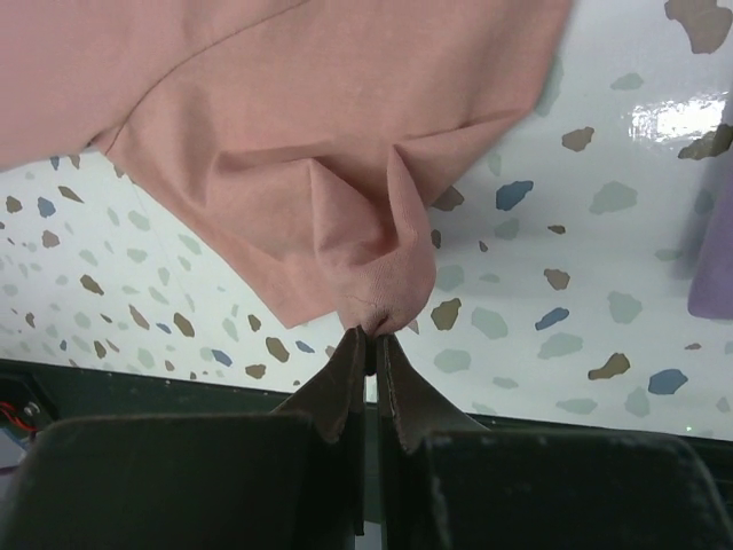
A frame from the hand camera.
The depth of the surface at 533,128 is sixteen centimetres.
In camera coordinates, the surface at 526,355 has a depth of twenty-one centimetres.
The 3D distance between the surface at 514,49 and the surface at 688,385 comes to fifteen centimetres.
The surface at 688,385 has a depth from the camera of nineteen centimetres.
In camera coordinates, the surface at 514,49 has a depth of fifteen centimetres.
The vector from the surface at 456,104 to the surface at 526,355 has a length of twelve centimetres.
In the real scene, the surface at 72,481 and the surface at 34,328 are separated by forty-three centimetres, point to point.
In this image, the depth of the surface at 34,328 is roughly thirty-seven centimetres.
